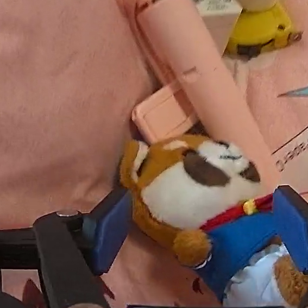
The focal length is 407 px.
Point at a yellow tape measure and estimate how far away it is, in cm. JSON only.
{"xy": [257, 30], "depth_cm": 26.8}
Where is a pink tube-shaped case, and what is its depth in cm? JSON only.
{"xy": [190, 58], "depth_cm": 21.6}
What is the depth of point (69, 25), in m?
0.182
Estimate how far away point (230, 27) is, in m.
0.245
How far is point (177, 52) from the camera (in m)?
0.216
